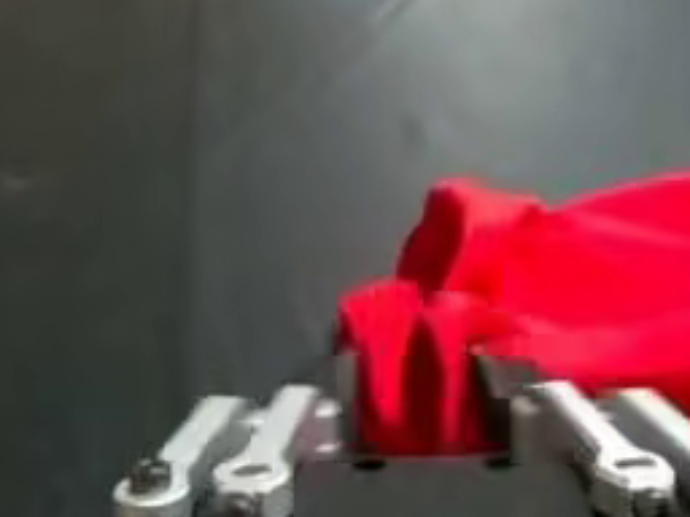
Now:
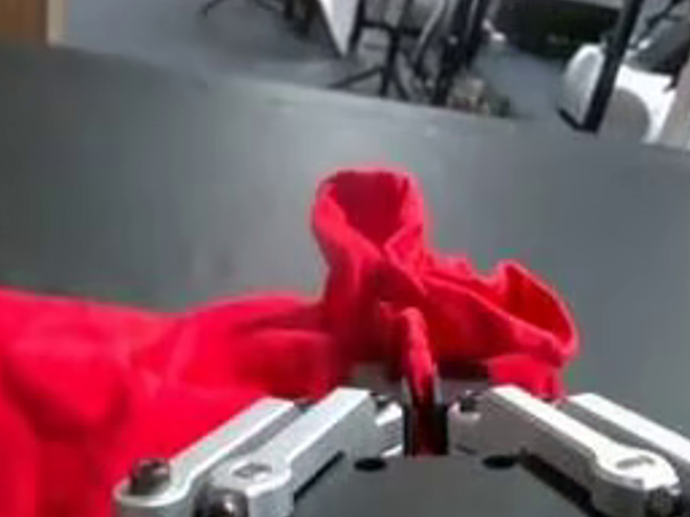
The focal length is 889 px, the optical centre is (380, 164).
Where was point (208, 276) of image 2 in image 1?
[586, 73]
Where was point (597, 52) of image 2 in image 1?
out of view
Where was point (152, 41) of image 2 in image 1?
out of view
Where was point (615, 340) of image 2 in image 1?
out of view
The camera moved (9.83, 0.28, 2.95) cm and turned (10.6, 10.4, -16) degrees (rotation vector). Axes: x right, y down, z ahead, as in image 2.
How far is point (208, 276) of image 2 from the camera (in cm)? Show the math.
In image 1: (586, 73)
Lens distortion: small
With the camera's turn undone = (586, 73) rotated by (-10.6, -10.4, 16) degrees = (417, 273)
Disparity in x = 417 - 208 = 209 px
Pixels from centre = 417 - 380 = 37 px
Depth = (focal length * move right - pixels from centre * move ahead) / disparity = (889 * 9.83 - 37 * 2.95) / 209 = (8738.87 - 109.15) / 209 = 8629.72 / 209 = 41.3 cm
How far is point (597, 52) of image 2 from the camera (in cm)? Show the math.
In image 1: out of view, so can't triangulate
Estimated depth ≈ 320.4 cm
